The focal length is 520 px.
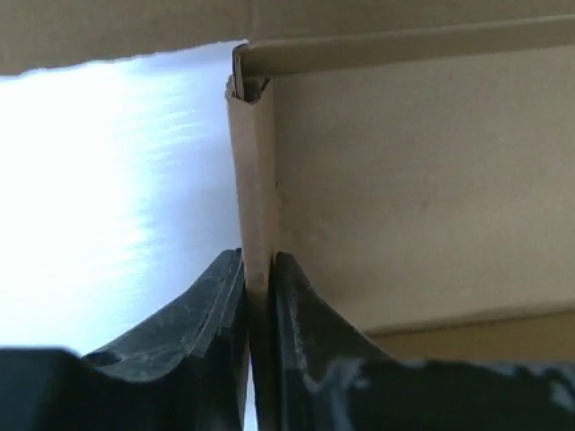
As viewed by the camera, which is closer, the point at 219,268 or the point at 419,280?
the point at 219,268

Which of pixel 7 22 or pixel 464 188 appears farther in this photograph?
pixel 464 188

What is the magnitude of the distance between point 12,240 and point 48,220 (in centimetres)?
1.3

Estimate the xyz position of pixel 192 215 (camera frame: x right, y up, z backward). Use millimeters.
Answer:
(-29, 0, -160)

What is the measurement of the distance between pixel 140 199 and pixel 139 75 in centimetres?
3.6

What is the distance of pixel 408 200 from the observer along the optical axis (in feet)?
0.53

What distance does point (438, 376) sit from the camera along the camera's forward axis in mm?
33

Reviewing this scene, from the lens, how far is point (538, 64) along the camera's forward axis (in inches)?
5.87

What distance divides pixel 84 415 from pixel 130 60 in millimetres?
127

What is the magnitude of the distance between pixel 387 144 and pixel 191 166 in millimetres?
58

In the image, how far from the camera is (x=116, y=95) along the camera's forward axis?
0.15m

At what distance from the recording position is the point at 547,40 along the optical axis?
14.7cm

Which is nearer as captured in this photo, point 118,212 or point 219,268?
point 219,268

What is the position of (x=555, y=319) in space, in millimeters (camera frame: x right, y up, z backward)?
(92, -36, -181)

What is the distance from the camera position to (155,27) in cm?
14.0

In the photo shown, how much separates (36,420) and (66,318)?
14.8 cm

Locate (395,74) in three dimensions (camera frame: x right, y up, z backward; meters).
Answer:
(0.031, 0.040, -0.148)

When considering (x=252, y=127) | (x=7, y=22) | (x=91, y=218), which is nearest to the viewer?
(x=252, y=127)

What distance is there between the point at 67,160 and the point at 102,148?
1.1 cm

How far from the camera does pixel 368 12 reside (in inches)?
5.62

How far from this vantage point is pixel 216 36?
142mm

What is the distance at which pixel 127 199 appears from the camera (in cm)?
15.6

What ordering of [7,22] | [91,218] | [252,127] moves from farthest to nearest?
[91,218], [7,22], [252,127]
